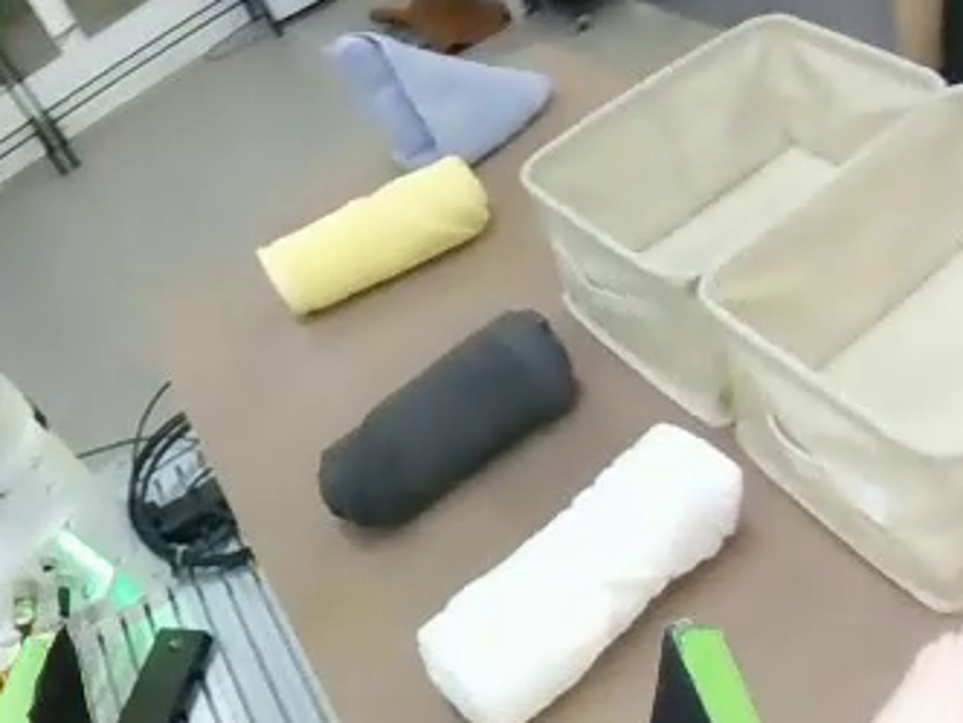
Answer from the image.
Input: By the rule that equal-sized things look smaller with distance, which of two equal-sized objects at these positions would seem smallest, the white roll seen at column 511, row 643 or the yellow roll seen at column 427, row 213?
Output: the yellow roll
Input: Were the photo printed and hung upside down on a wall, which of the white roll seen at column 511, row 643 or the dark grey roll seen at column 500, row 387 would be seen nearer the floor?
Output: the dark grey roll
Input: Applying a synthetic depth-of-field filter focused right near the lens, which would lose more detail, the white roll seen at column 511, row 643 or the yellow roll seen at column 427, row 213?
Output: the yellow roll
